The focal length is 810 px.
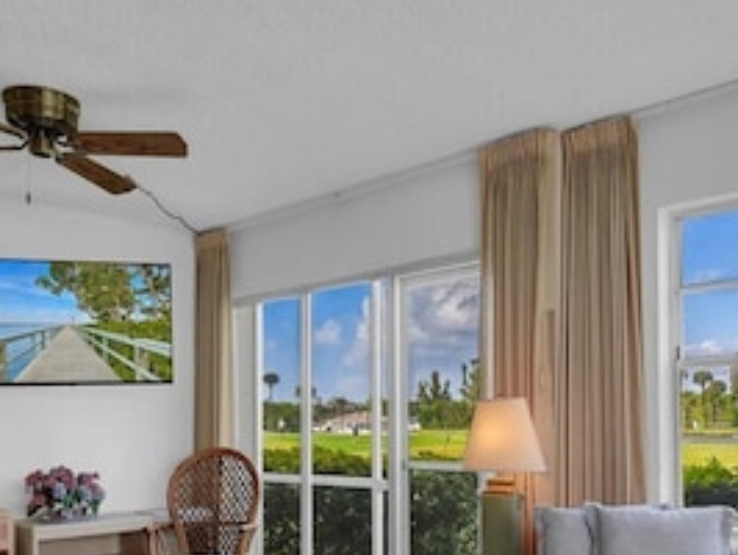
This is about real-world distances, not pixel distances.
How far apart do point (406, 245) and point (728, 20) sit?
2.10 metres

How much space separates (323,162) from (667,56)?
6.24 ft

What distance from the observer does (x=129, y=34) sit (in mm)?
3127

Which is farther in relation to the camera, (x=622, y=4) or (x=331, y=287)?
(x=331, y=287)

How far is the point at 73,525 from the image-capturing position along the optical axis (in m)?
4.68

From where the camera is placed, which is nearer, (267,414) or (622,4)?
(622,4)

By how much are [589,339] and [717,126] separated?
1.02 metres

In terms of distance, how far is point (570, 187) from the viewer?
382 cm

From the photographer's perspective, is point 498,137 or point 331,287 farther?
point 331,287

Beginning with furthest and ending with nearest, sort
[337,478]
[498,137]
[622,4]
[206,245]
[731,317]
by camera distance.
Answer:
[206,245], [337,478], [498,137], [731,317], [622,4]

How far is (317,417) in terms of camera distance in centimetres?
508

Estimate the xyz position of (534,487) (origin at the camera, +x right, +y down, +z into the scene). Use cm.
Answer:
(78, 98, 363)

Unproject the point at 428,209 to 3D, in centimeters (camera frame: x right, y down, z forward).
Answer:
(34, -33, 450)

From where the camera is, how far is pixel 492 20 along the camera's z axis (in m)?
2.95

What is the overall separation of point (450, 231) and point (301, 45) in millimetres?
1480

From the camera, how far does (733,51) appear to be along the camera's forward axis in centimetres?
310

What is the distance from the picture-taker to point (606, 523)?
112 inches

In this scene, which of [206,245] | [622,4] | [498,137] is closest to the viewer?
[622,4]

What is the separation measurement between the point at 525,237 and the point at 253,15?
160 centimetres

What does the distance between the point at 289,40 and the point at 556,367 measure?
1773 millimetres

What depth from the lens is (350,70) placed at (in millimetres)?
3386

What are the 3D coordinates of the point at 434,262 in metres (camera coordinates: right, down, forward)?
(0.37, -0.05, 4.43)

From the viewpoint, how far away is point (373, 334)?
478 centimetres
